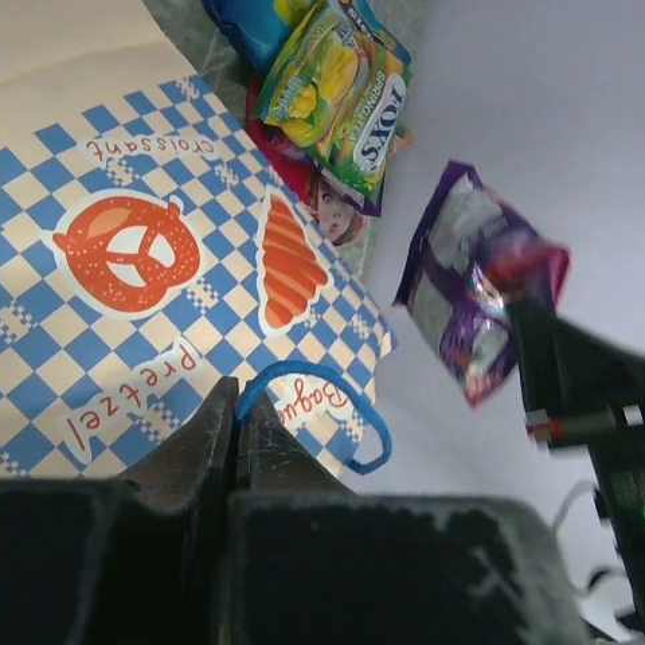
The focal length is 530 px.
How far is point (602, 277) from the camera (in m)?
0.681
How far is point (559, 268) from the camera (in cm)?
32.8
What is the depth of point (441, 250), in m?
0.400
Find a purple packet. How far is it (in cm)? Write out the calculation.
Location: (477, 255)
Edges: (422, 333), (523, 218)
Size in pixels = √((523 − 422)² + (333 − 218)²) = 153 px
True size ≈ 11.5 cm
Distance = focal length × true size / size in pixels = 530 × 11.5 / 153 = 39.8 cm
